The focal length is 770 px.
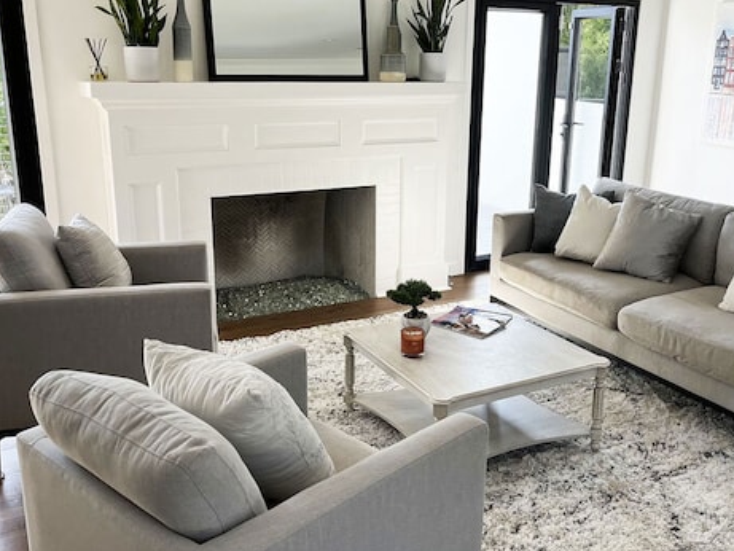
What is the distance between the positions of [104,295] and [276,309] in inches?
76.2

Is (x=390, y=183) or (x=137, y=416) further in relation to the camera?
(x=390, y=183)

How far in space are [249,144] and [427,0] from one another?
1.48 meters

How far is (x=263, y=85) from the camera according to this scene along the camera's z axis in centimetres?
420

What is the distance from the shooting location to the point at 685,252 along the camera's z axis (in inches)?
152

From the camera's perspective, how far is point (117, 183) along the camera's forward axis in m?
4.01

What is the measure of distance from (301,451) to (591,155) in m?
4.86

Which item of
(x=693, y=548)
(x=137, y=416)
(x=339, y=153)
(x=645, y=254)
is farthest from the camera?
(x=339, y=153)

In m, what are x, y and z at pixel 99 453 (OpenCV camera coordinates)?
(-0.52, 0.34, 1.54)

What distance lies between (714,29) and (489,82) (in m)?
1.65

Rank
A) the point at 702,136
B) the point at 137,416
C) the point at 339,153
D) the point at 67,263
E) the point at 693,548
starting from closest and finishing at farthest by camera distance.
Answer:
the point at 137,416 < the point at 693,548 < the point at 67,263 < the point at 339,153 < the point at 702,136

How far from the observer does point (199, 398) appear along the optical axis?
1690 mm

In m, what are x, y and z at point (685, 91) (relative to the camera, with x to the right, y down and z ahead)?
(2.38, -1.38, 5.56)

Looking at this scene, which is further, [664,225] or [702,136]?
[702,136]

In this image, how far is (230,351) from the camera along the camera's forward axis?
4.02 meters

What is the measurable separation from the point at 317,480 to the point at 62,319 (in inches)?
56.6

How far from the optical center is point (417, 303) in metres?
2.96

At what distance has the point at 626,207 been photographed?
393 centimetres

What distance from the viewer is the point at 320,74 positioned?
4.51 meters

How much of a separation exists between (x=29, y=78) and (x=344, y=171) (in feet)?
5.69

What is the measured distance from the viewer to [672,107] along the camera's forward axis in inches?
224

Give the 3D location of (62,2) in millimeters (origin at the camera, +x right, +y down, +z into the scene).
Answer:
(-1517, -1368, 3920)

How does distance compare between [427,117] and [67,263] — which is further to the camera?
[427,117]
